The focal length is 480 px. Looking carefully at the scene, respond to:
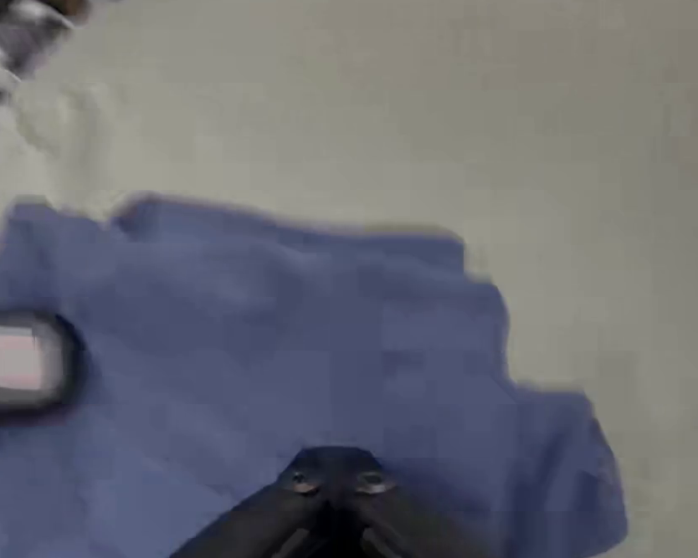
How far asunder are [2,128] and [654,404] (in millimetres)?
1033

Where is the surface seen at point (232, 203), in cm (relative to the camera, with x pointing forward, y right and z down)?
(25.5, -6.4, -4.1)

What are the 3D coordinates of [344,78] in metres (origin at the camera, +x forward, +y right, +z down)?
(0.281, -0.002, -0.126)

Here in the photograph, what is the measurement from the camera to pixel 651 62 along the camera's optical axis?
186 millimetres

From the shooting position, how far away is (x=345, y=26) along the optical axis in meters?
0.325

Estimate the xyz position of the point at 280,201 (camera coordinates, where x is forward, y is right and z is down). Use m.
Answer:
(0.239, -0.035, -0.040)

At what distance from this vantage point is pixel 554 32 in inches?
8.88

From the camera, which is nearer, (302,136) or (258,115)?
(302,136)

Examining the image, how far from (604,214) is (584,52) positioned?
107 millimetres

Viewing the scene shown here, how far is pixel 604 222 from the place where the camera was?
159 millimetres

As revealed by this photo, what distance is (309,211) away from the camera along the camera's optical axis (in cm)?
22.7

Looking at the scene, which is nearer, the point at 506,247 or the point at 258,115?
the point at 506,247

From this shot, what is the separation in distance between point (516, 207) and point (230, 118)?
0.217m

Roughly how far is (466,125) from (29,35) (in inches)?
90.74

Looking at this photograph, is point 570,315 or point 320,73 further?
point 320,73

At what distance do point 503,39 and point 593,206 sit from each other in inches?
5.19

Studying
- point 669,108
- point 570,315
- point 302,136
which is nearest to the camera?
point 570,315

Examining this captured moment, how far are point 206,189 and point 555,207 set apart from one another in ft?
0.644

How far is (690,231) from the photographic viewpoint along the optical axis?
142 millimetres

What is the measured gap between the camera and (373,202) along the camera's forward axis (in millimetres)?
213

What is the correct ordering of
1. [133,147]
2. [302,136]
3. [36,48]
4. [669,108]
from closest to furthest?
[669,108]
[302,136]
[133,147]
[36,48]

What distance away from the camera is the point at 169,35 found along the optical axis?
526 millimetres

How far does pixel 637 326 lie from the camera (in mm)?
137
